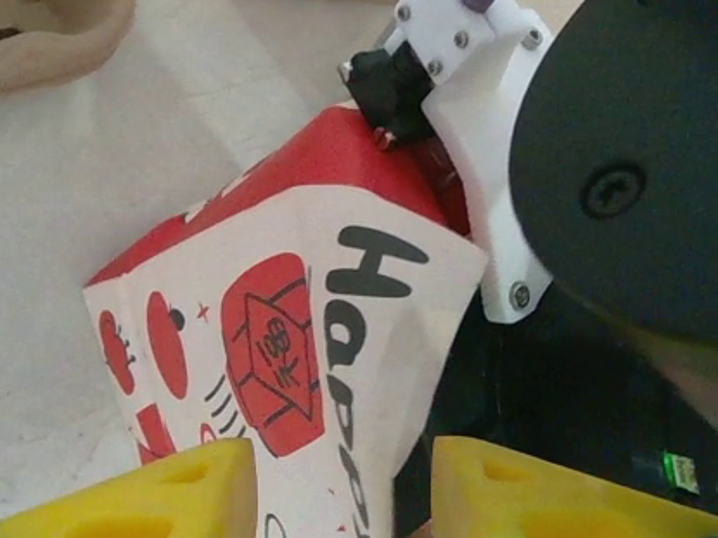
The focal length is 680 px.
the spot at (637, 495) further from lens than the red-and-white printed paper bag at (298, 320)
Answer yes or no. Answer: no
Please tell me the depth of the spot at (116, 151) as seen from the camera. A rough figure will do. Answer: 33cm
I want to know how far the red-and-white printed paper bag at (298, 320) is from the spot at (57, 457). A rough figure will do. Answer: 20cm
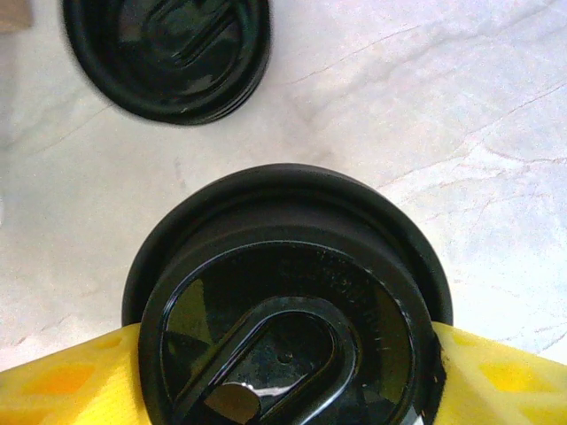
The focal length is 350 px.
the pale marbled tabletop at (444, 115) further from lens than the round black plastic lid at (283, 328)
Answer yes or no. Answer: yes
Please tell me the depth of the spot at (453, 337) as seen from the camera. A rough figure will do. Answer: 8cm
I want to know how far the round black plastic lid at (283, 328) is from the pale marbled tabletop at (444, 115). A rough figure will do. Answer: 17cm
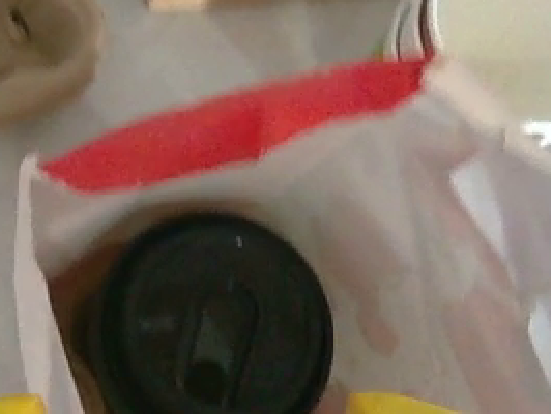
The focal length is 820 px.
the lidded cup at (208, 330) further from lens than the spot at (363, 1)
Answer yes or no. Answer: no
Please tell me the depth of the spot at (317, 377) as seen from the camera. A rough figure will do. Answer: 30cm
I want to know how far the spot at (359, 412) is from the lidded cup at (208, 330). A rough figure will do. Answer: 20cm
